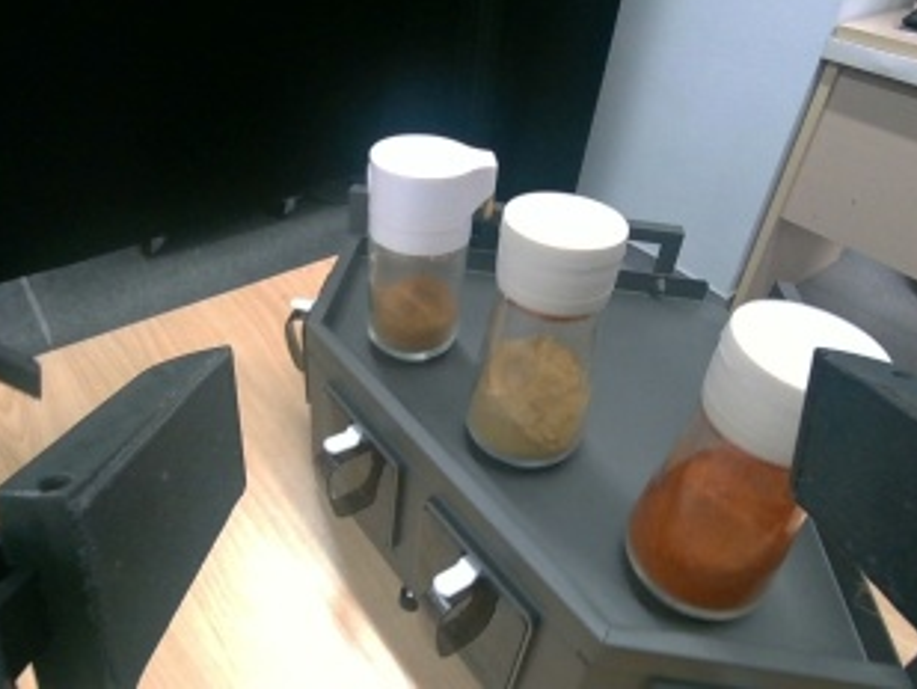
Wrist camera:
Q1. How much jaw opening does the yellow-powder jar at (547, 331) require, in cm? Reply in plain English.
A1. The real-world width of the yellow-powder jar at (547, 331) is close to 4.9 centimetres.

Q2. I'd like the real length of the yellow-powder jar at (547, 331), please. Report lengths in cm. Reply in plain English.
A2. The actual length of the yellow-powder jar at (547, 331) is close to 14.6 centimetres.

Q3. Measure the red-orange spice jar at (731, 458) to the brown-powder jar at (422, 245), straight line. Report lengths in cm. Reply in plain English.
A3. The distance separating the red-orange spice jar at (731, 458) and the brown-powder jar at (422, 245) is roughly 19.6 centimetres.

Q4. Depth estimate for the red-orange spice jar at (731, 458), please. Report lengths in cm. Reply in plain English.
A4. Seen from the camera, the red-orange spice jar at (731, 458) lies at a depth of 24.5 centimetres.

